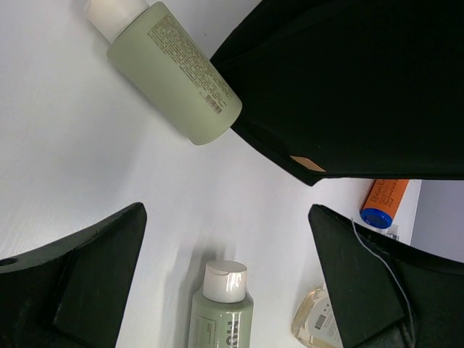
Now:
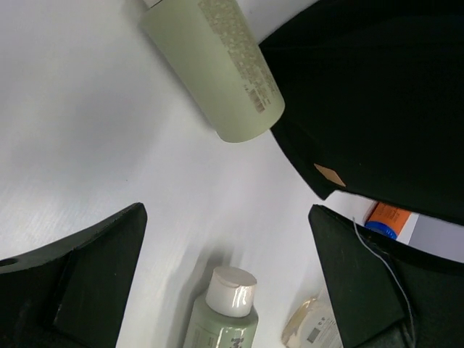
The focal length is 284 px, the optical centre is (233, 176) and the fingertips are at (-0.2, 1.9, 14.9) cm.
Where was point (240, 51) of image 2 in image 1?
[190, 65]
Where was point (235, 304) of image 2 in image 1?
[229, 290]
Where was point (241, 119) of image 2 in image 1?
[203, 122]
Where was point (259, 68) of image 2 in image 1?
[210, 77]
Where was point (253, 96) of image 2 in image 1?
[209, 101]
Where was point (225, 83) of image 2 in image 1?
[183, 93]
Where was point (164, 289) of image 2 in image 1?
[163, 288]
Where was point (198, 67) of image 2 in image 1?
[158, 84]
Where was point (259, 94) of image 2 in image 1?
[215, 98]
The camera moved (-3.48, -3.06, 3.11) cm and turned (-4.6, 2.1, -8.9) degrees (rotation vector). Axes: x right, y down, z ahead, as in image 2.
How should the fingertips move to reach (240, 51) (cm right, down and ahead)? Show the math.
In image 1: (190, 65)
Lens distortion: small
With the camera's turn undone = (190, 65) rotated by (4.6, -2.1, 8.9) degrees = (198, 31)
Disparity in x = 198 - 240 = -42 px
Pixels from centre = 198 - 233 = -35 px
Depth = (focal length · move right - pixels from centre · move ahead) / disparity = (284 · (-3.48) - (-35) · 3.11) / (-42) = (-988.32 - (-108.85)) / (-42) = -879.47 / (-42) = 20.9 cm
Right of the camera = (x - centre x) · depth / focal length = (240 - 233) · 20.9 / 284 = 0.5 cm
Down from the camera = (y - centre y) · depth / focal length = (51 - 176) · 20.9 / 284 = -9.2 cm
From the fingertips = (right, down, depth) - fingertips = (0.5, -9.2, 20.9) - (-0.2, 1.9, 14.9) = (0.7, -11.1, 6.0) cm
Between the fingers? no
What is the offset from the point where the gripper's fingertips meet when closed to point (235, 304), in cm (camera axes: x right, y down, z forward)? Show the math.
In image 1: (229, 290)
Lens distortion: small
With the camera's turn undone = (229, 290) rotated by (4.6, -2.1, 8.9) degrees = (203, 262)
Disparity in y = 262 - 304 = -42 px
Pixels from centre = 262 - 176 = 86 px
Depth = (focal length · move down - pixels from centre · move ahead) / disparity = (284 · (-3.06) - 86 · 3.11) / (-42) = (-869.04 - 267.46) / (-42) = -1136.5 / (-42) = 27.1 cm
Right of the camera ≈ 0.3 cm
Down from the camera ≈ 12.4 cm
From the fingertips = (right, down, depth) - fingertips = (0.3, 12.4, 27.1) - (-0.2, 1.9, 14.9) = (0.5, 10.5, 12.2) cm
Between the fingers? no
